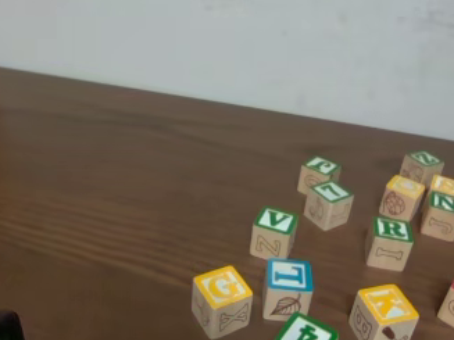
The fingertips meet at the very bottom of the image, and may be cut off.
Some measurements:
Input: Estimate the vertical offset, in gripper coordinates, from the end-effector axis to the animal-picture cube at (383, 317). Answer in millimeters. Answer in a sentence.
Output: The gripper should go 131 mm down.
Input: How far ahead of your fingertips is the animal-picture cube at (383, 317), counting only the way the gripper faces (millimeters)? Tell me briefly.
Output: Something like 145 mm.
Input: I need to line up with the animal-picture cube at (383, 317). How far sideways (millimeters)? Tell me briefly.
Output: 92 mm right.
